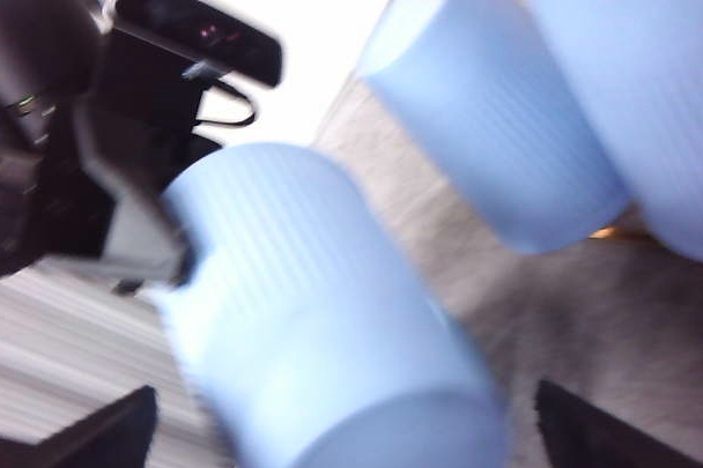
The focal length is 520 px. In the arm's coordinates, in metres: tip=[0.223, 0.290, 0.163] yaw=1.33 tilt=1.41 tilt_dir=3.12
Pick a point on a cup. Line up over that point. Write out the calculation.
Cup: at (327, 371)
Spot straight below the gripper: (366, 408)
Gap right in the image ≈ -0.004 m
Gap up in the image ≈ 0.010 m
Image right, in the arm's axes = (cos(yaw), sin(yaw)) = (cos(1.33), sin(1.33)) = (0.238, 0.971)
Image up, in the arm's axes = (-sin(yaw), cos(yaw)) = (-0.971, 0.238)
Move = gap right · image right + gap up · image up = -0.004 · (0.238, 0.971) + 0.010 · (-0.971, 0.238) = (-0.011, -0.002) m
New position = tip + move = (0.223, 0.290) + (-0.011, -0.002) = (0.212, 0.288) m
Distance to move = √((-0.011)² + (-0.002)²) = 0.011 m
Lined up before the move (within 0.02 m)? 0.011 < 0.02, so yes
